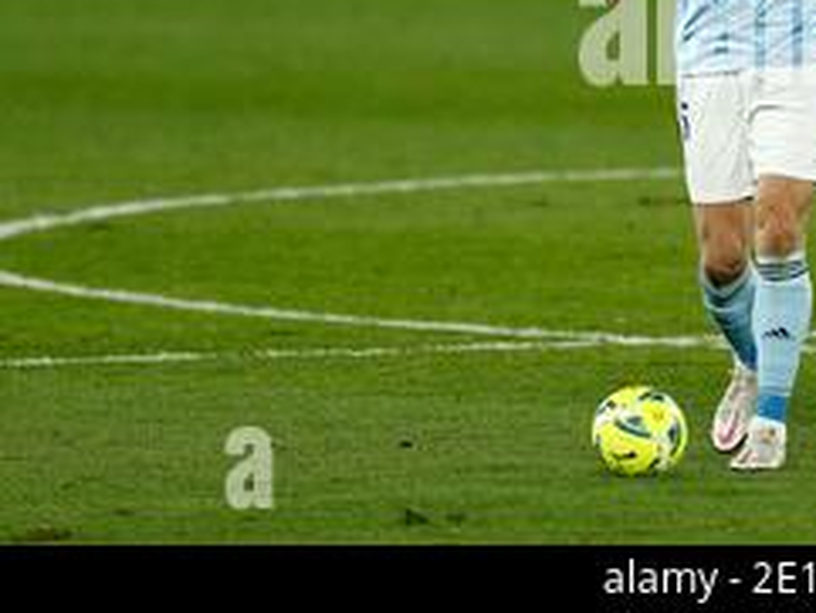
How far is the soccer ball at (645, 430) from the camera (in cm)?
1082.8
